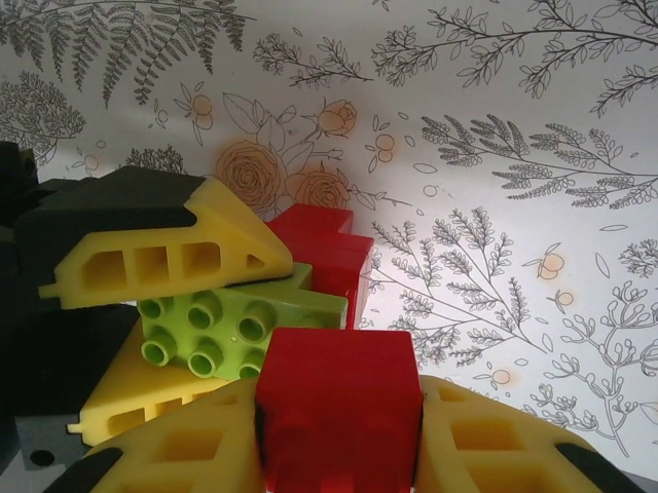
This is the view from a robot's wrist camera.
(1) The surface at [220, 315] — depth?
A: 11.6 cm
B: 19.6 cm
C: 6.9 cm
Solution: A
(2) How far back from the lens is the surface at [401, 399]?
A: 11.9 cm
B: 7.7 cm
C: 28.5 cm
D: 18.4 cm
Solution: B
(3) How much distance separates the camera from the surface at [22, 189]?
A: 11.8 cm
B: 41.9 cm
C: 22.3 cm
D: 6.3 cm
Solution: A
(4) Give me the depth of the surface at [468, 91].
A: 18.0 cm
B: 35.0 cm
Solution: A
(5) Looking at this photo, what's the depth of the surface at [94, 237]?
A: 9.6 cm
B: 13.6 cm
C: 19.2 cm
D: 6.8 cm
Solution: A
